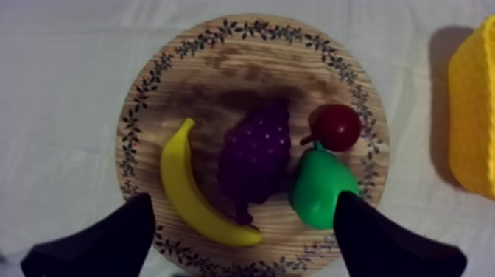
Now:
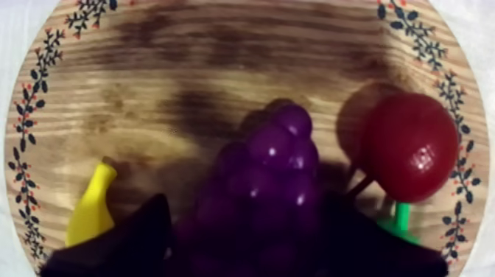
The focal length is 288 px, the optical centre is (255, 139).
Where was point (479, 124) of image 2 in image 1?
[378, 111]
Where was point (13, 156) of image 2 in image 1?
[128, 114]
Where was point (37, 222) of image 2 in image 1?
[134, 152]
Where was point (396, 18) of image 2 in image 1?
[331, 61]
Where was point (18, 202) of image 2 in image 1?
[123, 140]
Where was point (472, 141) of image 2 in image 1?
[374, 119]
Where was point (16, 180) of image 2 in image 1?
[126, 127]
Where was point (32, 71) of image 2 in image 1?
[151, 71]
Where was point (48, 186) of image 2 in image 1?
[149, 131]
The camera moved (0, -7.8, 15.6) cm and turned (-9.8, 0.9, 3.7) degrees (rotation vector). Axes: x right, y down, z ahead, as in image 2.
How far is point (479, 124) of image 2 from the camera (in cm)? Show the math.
Same point in image 1: (378, 111)
Lens distortion: too large to triangulate
Depth by eye ≈ 12.3 cm
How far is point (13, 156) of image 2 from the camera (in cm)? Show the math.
Same point in image 1: (128, 114)
Lens distortion: too large to triangulate
Depth by eye ≈ 13.2 cm
